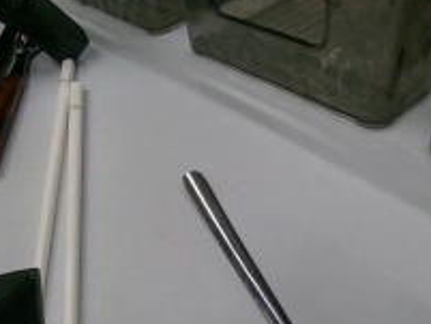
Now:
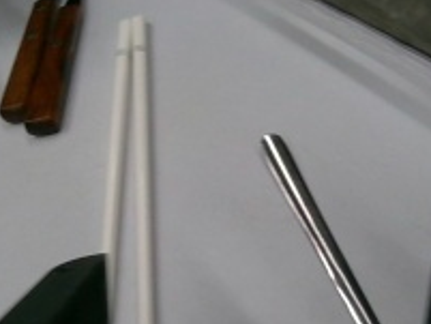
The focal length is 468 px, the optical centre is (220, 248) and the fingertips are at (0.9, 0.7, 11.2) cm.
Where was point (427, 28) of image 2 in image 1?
[326, 86]
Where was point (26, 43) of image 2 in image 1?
out of view
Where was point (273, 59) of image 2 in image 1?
[197, 113]
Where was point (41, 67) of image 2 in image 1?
out of view
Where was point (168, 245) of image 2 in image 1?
[95, 270]
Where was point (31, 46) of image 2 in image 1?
out of view
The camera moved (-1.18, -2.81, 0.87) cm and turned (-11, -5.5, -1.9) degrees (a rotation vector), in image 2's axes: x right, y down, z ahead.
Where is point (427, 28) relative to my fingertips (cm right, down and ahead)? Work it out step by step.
In image 1: (326, 86)
Lens distortion: small
With the camera's turn undone = (326, 86) rotated by (11, 5.5, 1.9) degrees = (395, -25)
Disparity in y = -25 - 28 = -53 px
Pixels from centre = -25 - 248 = -273 px
Depth = (focal length * move down - pixels from centre * move ahead) / disparity = (468 * (-2.81) - (-273) * 0.87) / (-53) = (-1315.08 - (-237.51)) / (-53) = -1077.57 / (-53) = 20.3 cm
Right of the camera = (x - centre x) * depth / focal length = (427 - 220) * 20.3 / 468 = 9.0 cm
Down from the camera = (y - centre y) * depth / focal length = (28 - 248) * 20.3 / 468 = -9.5 cm
Offset = (right, down, depth) - fingertips = (9.0, -9.5, 20.3) - (0.9, 0.7, 11.2) = (8.1, -10.2, 9.1) cm
Between the fingers? no
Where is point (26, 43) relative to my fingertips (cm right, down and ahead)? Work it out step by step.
In image 1: out of view, so can't triangulate
Depth by eye ≈ 25.8 cm
Right of the camera = (x - centre x) * depth / focal length = (26 - 220) * 25.8 / 468 = -10.7 cm
Down from the camera = (y - centre y) * depth / focal length = (43 - 248) * 25.8 / 468 = -11.3 cm
Offset = (right, down, depth) - fingertips = (-10.7, -11.3, 25.8) - (0.9, 0.7, 11.2) = (-11.6, -12.0, 14.6) cm
Between the fingers? no
